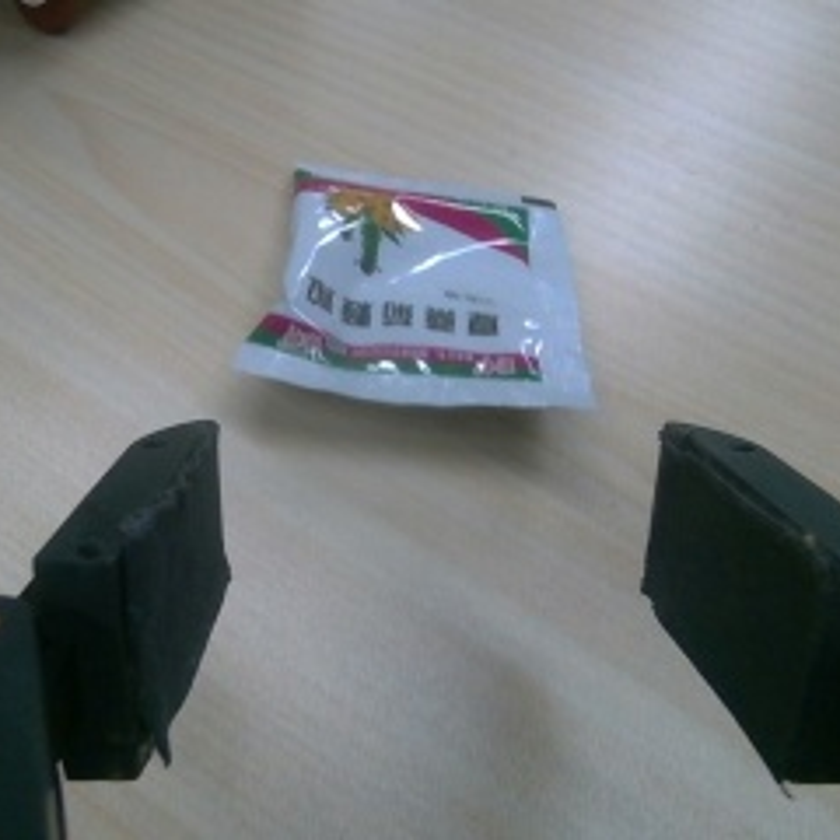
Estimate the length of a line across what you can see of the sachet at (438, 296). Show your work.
True size ≈ 6.6 cm
Endpoints: (285, 275), (580, 316)
Size in the image = √((580 - 285)² + (316 - 275)²) = 298 px
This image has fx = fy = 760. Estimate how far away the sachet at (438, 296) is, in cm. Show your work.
Depth = focal length × true size / size in the image = 760 × 6.6 / 298 = 16.8 cm
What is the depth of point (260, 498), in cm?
14.9
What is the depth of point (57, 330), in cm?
16.6
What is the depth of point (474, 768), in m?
0.13
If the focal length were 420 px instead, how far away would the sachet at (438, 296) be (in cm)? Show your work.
Depth = focal length × true size / size in the image = 420 × 6.6 / 298 = 9.3 cm
